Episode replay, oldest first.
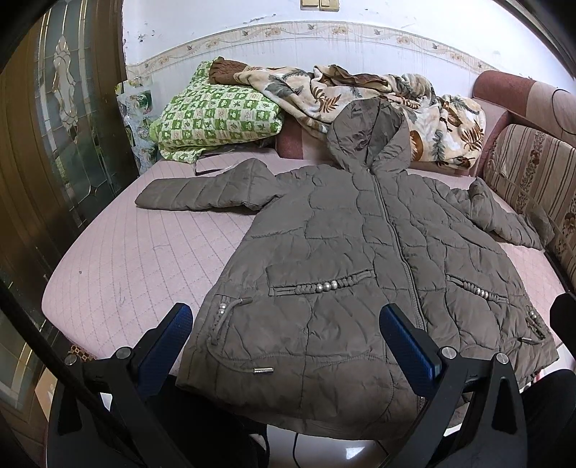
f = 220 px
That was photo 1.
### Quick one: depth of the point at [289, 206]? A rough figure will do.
42 cm

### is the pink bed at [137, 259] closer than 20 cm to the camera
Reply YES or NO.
NO

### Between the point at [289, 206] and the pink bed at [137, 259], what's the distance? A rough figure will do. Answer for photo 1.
32 cm

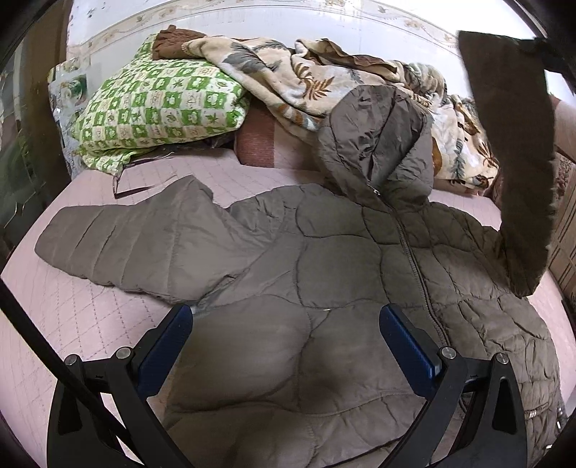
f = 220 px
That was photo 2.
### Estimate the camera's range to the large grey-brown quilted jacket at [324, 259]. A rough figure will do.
24 cm

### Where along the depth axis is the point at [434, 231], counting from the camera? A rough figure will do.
31 cm

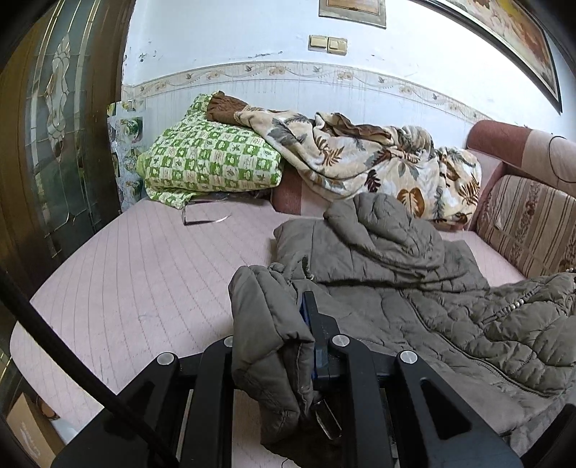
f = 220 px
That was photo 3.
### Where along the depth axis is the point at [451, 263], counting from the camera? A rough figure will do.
38 cm

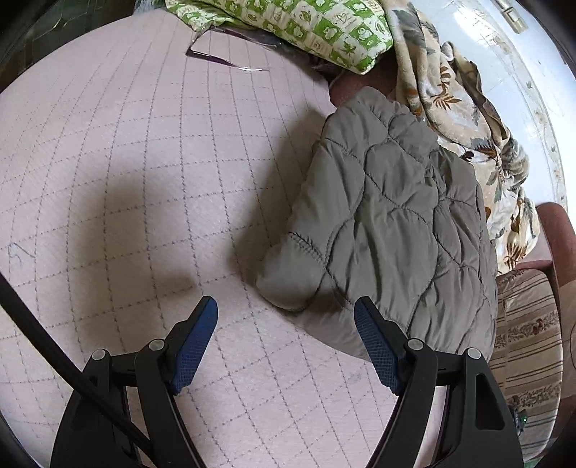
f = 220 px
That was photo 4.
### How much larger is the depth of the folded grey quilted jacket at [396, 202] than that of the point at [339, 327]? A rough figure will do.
3 cm

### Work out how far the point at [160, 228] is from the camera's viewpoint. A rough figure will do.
15 cm

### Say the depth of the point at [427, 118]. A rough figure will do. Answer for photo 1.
60 cm

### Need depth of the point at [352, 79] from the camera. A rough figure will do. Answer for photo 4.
37 cm

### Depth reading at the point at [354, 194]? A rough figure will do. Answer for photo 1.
47 cm

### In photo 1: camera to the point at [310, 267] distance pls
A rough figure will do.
30 cm

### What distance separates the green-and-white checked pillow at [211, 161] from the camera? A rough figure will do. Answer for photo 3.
62 cm

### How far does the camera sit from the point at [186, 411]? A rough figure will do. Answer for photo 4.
11 cm

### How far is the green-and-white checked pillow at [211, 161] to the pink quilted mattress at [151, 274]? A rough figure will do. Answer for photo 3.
39 cm

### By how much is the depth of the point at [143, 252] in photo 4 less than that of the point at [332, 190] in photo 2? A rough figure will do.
23 cm

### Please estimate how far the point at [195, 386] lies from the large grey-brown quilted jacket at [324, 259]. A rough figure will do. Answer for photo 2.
18 cm

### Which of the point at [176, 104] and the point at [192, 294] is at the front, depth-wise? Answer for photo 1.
The point at [192, 294]

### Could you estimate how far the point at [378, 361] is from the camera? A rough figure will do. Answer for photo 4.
8 cm

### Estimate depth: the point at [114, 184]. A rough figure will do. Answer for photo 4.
14 cm

